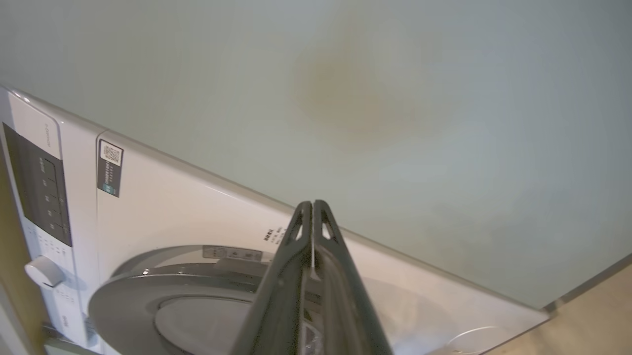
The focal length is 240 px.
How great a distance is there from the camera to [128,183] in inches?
9.55

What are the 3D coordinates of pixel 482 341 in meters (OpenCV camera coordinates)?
(0.300, 0.294, 0.421)

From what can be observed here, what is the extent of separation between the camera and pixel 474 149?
22.2 cm

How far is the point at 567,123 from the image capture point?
8.18 inches

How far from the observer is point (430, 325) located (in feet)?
1.266

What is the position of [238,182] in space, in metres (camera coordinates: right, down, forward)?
(-0.076, 0.004, 0.241)

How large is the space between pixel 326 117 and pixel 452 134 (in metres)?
0.114

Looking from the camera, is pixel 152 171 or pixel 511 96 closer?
pixel 511 96

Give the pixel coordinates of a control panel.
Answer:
[40, 182]

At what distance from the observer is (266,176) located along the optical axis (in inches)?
9.36

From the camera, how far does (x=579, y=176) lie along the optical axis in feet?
0.776

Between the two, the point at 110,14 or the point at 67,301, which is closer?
the point at 110,14

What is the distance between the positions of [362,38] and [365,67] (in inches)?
0.79

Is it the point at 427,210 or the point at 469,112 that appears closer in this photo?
the point at 469,112

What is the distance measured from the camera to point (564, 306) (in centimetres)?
39.2

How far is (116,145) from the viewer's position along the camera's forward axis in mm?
219

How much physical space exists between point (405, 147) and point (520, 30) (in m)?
0.120

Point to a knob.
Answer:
(44, 271)

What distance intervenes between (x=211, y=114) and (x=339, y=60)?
115 millimetres
